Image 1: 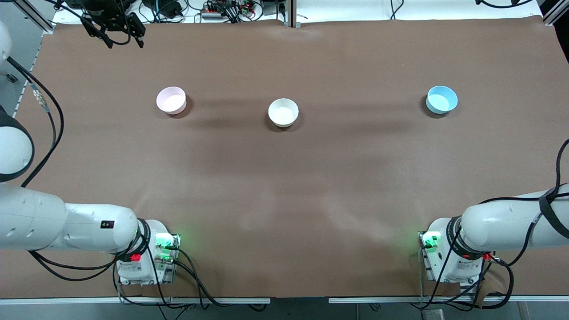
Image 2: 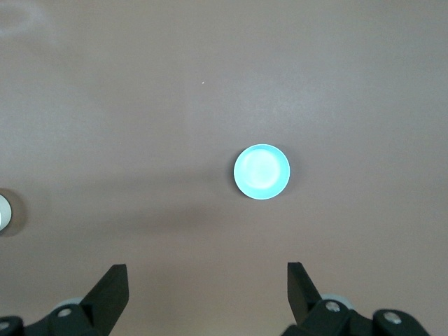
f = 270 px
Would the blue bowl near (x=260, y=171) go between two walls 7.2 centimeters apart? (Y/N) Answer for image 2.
N
